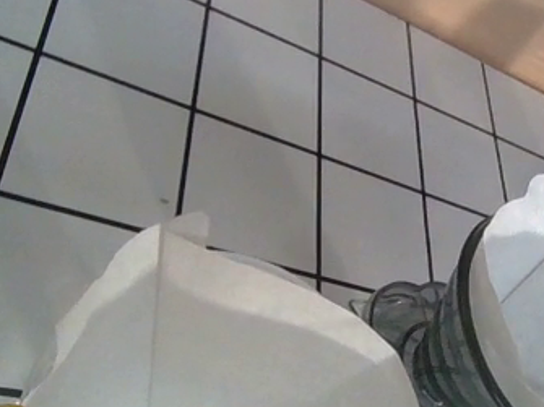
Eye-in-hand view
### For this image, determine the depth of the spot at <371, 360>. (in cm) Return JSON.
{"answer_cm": 18.2}

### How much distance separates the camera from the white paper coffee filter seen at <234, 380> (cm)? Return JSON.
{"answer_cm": 19.3}

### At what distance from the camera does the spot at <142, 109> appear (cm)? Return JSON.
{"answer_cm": 42.1}

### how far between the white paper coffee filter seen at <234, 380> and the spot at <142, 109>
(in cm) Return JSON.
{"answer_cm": 26.4}

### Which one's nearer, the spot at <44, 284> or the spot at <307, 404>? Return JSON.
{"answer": "spot at <307, 404>"}

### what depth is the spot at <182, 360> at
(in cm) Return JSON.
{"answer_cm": 19.2}

